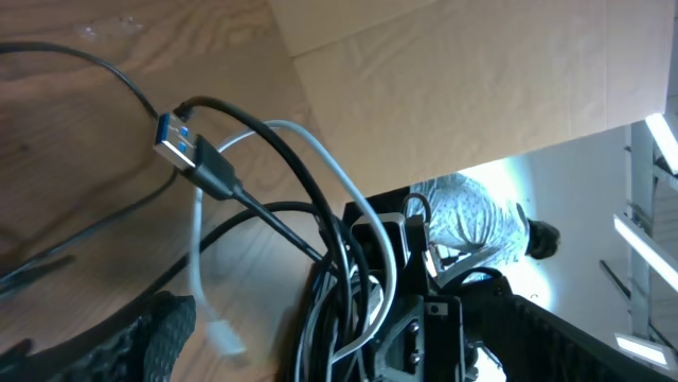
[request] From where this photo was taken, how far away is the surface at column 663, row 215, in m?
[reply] 3.014m.
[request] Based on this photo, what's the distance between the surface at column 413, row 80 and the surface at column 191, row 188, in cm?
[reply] 61.6cm.
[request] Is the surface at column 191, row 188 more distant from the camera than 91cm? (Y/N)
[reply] N.
